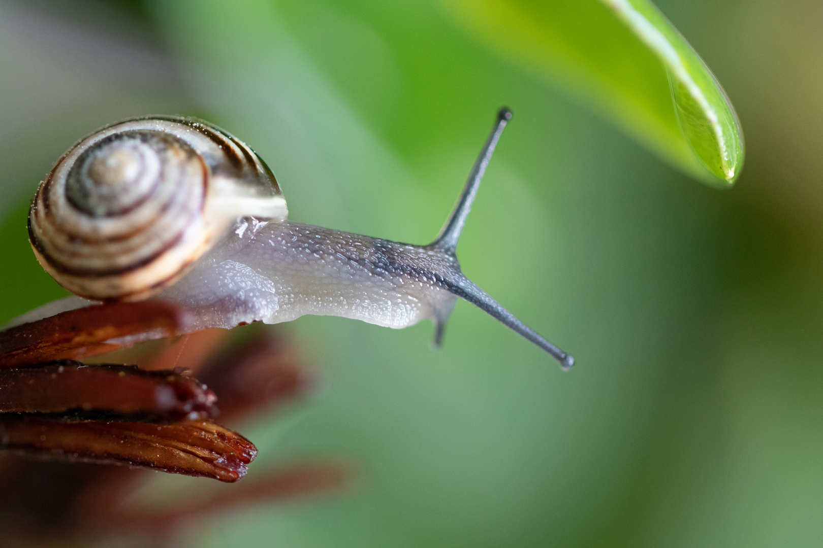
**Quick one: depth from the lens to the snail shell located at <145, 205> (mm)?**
66 mm or so.

